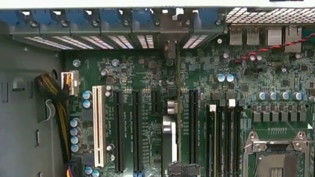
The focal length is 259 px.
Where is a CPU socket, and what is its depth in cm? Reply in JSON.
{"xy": [276, 175], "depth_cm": 29.1}
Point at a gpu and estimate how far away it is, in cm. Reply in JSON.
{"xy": [170, 127], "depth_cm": 21.8}
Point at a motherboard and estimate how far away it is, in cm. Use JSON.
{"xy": [273, 75], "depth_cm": 28.5}
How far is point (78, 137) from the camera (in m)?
0.280
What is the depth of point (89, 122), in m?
0.282
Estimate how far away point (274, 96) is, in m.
0.278
